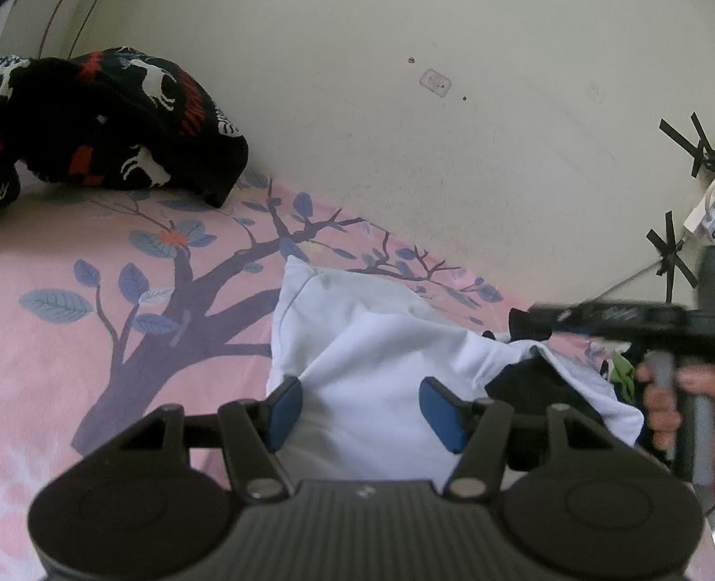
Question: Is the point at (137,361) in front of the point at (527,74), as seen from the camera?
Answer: yes

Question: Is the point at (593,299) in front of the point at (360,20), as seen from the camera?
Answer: no

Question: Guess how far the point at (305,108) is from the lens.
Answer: 0.376m

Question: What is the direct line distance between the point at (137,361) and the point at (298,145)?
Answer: 0.340m

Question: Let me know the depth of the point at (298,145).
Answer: 0.400m

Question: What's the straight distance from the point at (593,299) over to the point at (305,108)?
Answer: 0.525m

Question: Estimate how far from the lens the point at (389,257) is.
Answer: 0.414m

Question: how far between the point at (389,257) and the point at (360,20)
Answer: 0.299m

